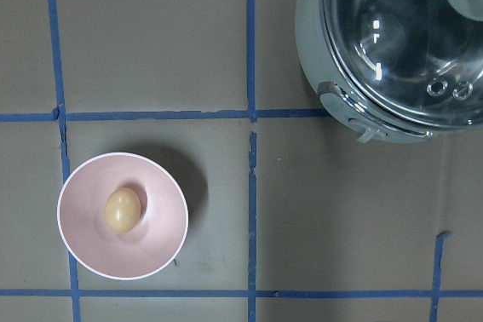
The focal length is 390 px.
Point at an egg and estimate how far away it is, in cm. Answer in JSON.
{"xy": [123, 208], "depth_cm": 47.2}
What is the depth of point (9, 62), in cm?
49.0
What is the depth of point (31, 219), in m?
0.524
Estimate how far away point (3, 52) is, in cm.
48.8
